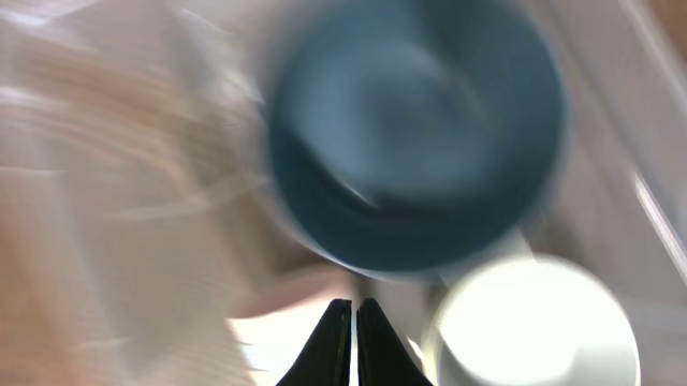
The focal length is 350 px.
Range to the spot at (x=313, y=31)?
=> 299 mm
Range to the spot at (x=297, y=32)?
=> 299 mm
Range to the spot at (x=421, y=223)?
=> 283 mm
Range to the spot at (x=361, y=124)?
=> 291 mm
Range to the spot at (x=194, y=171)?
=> 290 mm
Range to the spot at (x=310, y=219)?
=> 273 mm
